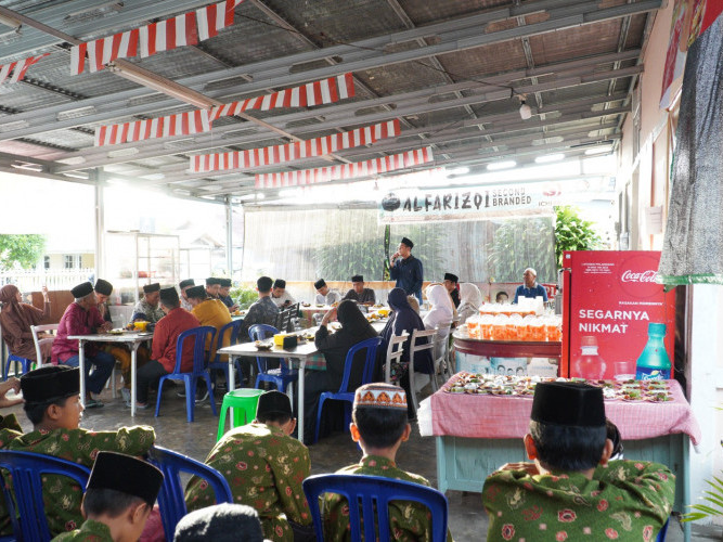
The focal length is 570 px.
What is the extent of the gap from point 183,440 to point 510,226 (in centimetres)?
835

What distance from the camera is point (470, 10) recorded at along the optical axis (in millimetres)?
5220

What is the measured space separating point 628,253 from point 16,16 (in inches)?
187

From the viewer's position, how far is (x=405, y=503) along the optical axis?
5.83 feet

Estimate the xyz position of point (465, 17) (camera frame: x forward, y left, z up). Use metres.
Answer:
(5.29, -0.97, 2.36)

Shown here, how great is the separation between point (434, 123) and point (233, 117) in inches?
128

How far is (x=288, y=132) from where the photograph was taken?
345 inches

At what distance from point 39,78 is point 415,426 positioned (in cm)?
572

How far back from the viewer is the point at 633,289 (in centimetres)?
354

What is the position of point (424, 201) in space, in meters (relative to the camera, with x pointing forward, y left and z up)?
(11.67, -1.29, 1.44)

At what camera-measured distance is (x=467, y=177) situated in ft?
40.3

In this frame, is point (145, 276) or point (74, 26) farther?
point (145, 276)

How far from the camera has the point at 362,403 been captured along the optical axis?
204 cm

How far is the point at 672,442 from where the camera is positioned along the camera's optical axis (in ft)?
10.5

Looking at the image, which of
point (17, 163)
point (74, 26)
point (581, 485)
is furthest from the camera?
point (17, 163)

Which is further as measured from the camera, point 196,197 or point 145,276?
point 196,197

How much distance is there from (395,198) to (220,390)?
6277 millimetres

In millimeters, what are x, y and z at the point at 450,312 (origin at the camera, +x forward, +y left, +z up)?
(6630, -1040, -487)

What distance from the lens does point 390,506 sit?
1780 mm

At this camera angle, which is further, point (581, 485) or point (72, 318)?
point (72, 318)

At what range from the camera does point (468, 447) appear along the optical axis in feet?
11.3

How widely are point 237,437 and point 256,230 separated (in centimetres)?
1219

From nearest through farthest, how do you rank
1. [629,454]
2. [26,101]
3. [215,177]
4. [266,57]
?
[629,454], [266,57], [26,101], [215,177]
